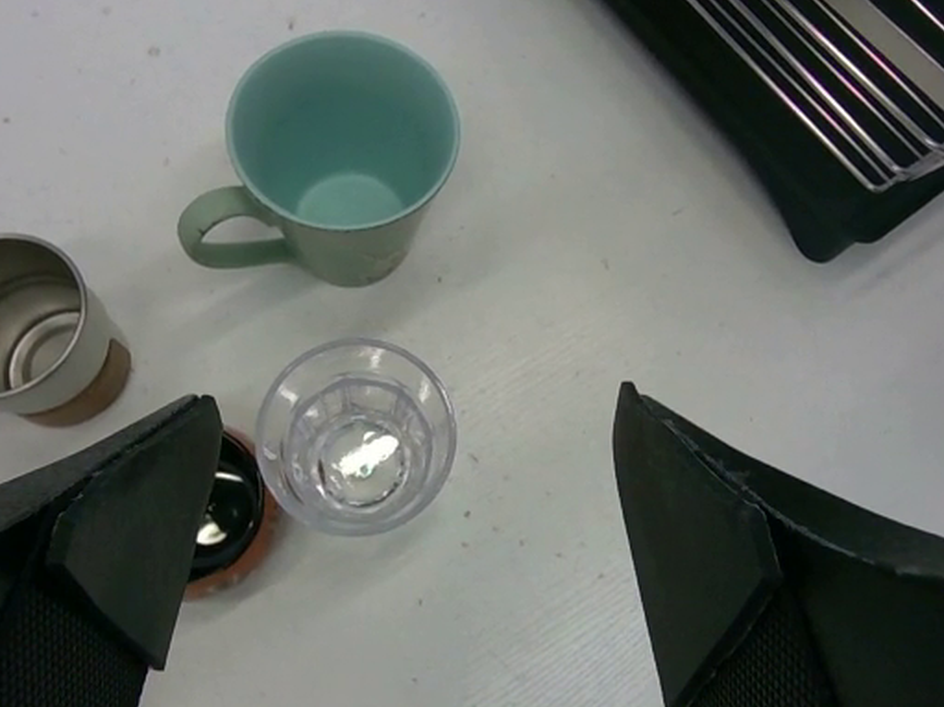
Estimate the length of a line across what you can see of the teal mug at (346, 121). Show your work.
True size ≈ 12.4 cm
Opposite edges: (287, 260), (382, 38)
Size in the image = √((382 - 287)² + (260 - 38)²) = 241 px
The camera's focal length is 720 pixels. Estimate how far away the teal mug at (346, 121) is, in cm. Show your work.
Depth = focal length × true size / size in the image = 720 × 12.4 / 241 = 37.0 cm
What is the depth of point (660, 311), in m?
0.43
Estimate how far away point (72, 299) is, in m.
0.37
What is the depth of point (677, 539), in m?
0.11
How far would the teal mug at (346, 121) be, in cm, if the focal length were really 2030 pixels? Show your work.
Depth = focal length × true size / size in the image = 2030 × 12.4 / 241 = 104.4 cm
